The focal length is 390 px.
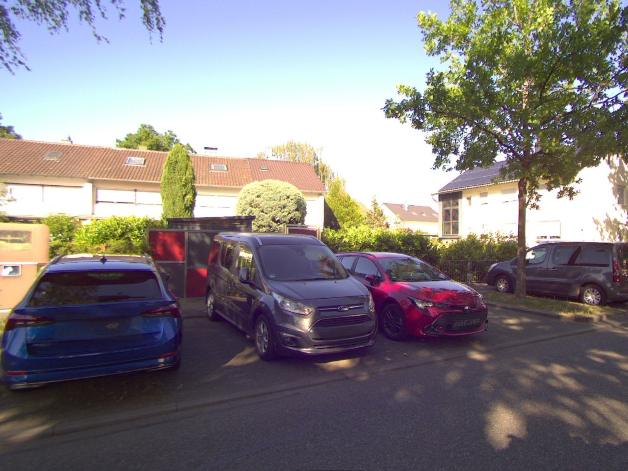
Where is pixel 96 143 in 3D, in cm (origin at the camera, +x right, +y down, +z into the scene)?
(-1556, -631, 2861)

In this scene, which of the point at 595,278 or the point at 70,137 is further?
the point at 70,137

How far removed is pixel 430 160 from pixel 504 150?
7.71 ft

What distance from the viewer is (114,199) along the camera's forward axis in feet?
83.0

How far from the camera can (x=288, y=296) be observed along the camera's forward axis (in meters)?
5.22

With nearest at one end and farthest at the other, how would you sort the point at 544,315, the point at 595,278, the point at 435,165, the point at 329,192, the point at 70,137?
1. the point at 544,315
2. the point at 595,278
3. the point at 435,165
4. the point at 70,137
5. the point at 329,192

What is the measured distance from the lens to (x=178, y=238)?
34.0 feet

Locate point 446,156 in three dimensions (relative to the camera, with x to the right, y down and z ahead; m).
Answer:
(4.31, -2.50, 12.43)

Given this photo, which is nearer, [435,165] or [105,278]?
[105,278]

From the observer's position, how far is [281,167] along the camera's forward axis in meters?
30.7

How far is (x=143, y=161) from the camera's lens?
27153 mm

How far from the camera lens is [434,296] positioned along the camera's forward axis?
622 centimetres

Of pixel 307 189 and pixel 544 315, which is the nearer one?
pixel 544 315

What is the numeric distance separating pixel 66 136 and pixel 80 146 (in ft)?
7.01

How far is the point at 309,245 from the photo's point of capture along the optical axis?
267 inches

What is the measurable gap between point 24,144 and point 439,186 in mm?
31495

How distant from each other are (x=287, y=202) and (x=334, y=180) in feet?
57.1

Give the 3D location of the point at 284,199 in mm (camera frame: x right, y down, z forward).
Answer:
(-1406, -1696, 18861)

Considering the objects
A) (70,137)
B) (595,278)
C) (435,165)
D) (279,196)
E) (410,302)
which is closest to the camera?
(410,302)

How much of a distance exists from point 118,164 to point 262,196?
42.4 ft

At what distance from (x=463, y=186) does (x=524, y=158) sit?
22.8 metres

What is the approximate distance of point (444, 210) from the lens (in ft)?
115

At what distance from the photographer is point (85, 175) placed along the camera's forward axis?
24652mm
